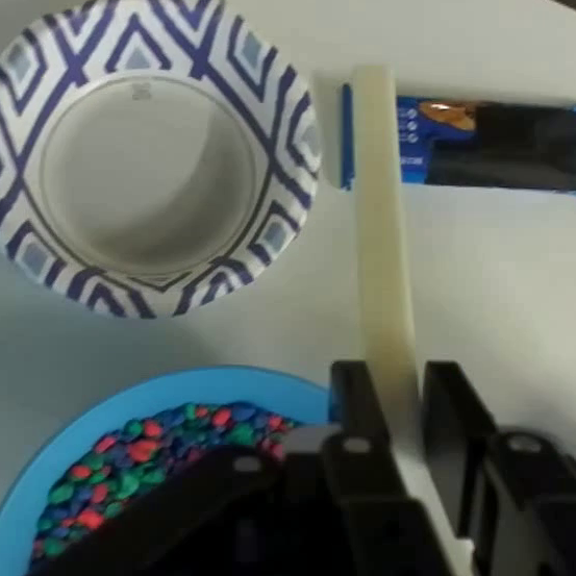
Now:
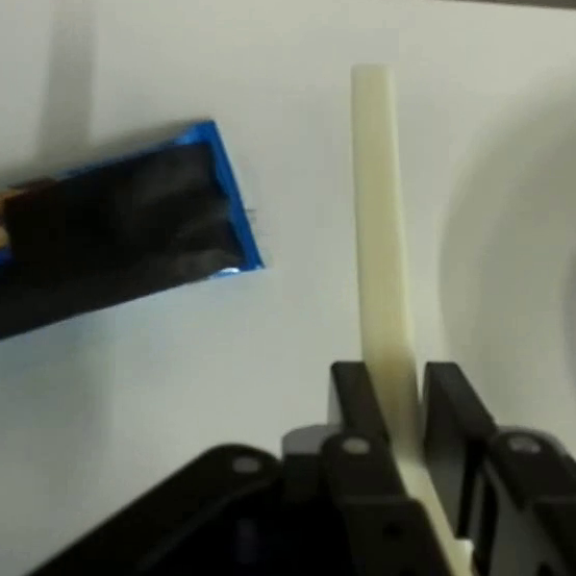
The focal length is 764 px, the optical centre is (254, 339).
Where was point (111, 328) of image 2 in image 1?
[501, 203]
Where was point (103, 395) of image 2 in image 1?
[486, 238]
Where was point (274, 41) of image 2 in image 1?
out of view
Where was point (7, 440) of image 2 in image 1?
[426, 244]
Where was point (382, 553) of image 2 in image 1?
on the gripper
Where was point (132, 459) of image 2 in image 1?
[493, 281]
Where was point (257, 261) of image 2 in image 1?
out of view
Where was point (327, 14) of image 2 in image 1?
out of view
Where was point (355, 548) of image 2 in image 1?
on the gripper
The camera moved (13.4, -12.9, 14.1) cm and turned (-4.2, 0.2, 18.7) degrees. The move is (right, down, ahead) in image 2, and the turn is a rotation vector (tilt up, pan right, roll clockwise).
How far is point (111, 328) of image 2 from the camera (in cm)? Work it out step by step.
Same point in image 1: (501, 203)
Lens distortion: small
Corrected for the turn = (501, 203) rotated by (4.2, -0.2, -18.7) degrees = (436, 72)
Shift in x = 436 − 111 = 325 px
Pixels from centre = 436 − 254 = 182 px
Depth = (focal length × move right − pixels from centre × move ahead) / shift = (764 × 13.4 − 182 × 14.1) / 325 = (10237.6 − 2566.2) / 325 = 7671.4 / 325 = 23.6 cm
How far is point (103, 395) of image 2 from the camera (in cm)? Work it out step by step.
Same point in image 1: (486, 238)
Lens distortion: small
Corrected for the turn = (486, 238) rotated by (4.2, -0.2, -18.7) degrees = (432, 111)
Shift in x = 432 − 103 = 329 px
Pixels from centre = 432 − 254 = 178 px
Depth = (focal length × move right − pixels from centre × move ahead) / shift = (764 × 13.4 − 178 × 14.1) / 329 = (10237.6 − 2509.8) / 329 = 7727.8 / 329 = 23.5 cm
